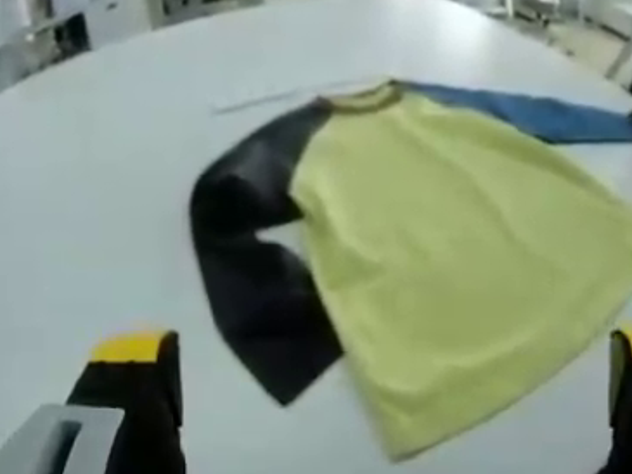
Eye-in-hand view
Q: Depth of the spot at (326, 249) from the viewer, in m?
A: ~0.311 m
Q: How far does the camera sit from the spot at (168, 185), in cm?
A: ~39.5 cm
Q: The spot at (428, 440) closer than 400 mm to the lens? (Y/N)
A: Y
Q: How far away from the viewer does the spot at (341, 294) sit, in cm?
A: ~28.4 cm
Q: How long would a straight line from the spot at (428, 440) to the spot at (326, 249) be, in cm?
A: ~17.2 cm
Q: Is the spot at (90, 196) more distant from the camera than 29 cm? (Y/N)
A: Y
